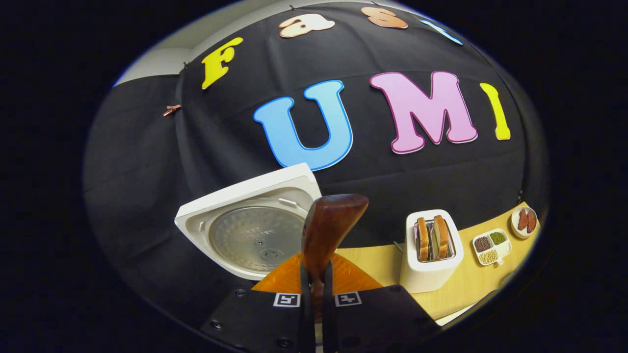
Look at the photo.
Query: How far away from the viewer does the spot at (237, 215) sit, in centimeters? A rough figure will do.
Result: That's 19 centimeters.
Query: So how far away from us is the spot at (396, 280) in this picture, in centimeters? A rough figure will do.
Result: 31 centimeters from the camera.
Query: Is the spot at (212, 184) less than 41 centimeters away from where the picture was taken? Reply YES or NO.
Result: NO.
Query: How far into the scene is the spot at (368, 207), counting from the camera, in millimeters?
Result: That's 533 millimeters.
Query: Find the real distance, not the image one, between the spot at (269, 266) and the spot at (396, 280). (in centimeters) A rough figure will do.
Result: 34 centimeters
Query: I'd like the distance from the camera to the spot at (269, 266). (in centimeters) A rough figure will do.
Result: I'd say 24 centimeters.
